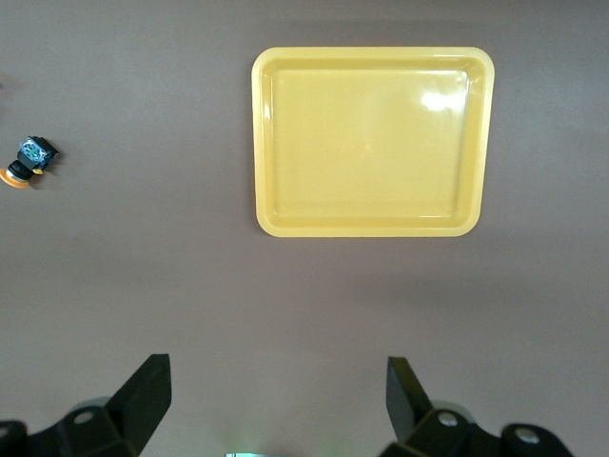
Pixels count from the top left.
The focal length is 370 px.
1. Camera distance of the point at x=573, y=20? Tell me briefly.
Close to 51.1cm.
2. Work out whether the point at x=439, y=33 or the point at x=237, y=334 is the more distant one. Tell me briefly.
The point at x=237, y=334, by depth.
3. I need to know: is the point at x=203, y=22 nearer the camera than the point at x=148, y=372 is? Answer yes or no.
No
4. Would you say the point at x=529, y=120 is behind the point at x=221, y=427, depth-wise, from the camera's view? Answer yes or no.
No
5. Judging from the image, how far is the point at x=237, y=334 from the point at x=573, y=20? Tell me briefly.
Straight line: 68.9cm.
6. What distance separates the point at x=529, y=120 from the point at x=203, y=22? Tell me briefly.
Roughly 49.5cm.
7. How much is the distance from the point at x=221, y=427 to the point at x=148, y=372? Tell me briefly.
Estimated: 62.9cm.
